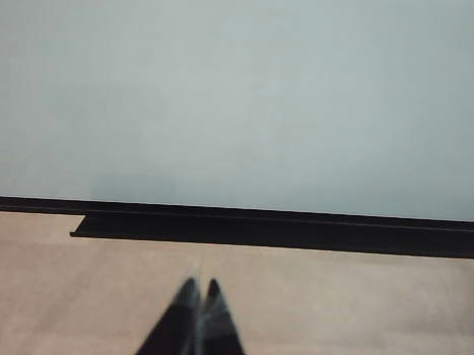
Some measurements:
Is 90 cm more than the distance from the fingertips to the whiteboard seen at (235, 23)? yes
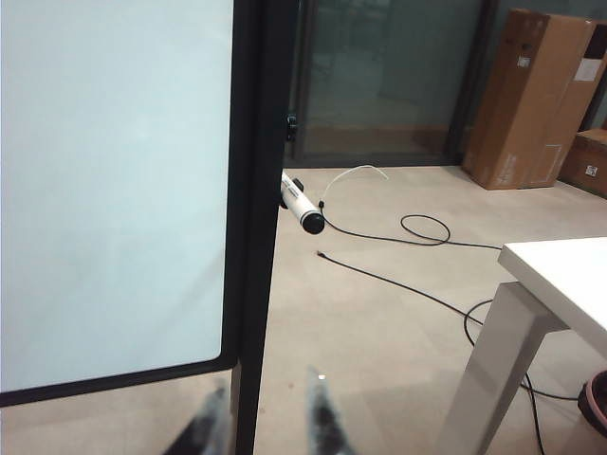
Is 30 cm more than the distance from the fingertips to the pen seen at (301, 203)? yes
